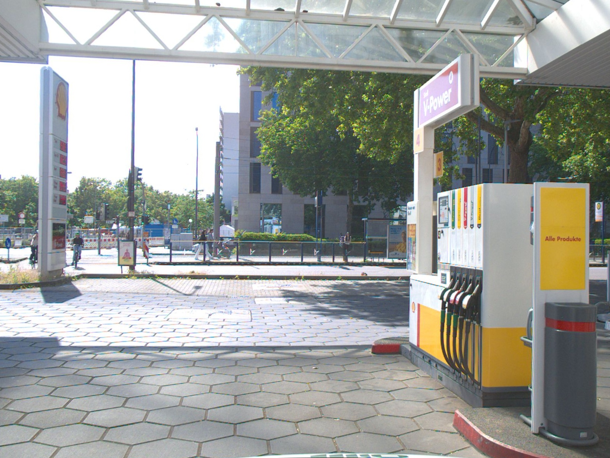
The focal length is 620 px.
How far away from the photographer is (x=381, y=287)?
60.1 feet

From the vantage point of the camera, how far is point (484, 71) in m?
6.15

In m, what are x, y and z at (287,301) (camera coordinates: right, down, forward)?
(-0.42, 1.66, 14.86)

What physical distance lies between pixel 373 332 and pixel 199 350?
3102 millimetres

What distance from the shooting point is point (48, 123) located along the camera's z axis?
18680 mm

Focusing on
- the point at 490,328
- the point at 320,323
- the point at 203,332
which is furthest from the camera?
the point at 320,323

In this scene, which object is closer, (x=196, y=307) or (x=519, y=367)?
(x=519, y=367)

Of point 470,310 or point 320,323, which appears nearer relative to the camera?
point 470,310

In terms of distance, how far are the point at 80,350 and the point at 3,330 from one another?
233 cm

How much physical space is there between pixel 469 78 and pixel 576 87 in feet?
32.0

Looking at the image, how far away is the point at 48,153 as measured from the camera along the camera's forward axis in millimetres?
18687

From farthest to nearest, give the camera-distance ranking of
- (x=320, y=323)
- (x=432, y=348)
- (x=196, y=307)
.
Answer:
(x=196, y=307) > (x=320, y=323) > (x=432, y=348)

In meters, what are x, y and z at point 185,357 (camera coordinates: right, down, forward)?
(-1.51, 1.54, 7.82)

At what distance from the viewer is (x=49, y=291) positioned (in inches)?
620

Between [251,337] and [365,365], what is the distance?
2529 mm

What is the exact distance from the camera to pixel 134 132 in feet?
77.3

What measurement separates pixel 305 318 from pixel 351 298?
426 centimetres

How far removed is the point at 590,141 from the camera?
29192mm

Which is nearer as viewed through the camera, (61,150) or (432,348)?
(432,348)

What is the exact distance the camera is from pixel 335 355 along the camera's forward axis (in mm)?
8054

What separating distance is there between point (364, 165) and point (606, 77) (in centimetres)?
4249

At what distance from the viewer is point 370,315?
1222cm

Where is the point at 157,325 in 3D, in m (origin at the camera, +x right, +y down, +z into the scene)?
(-2.48, 1.54, 10.47)
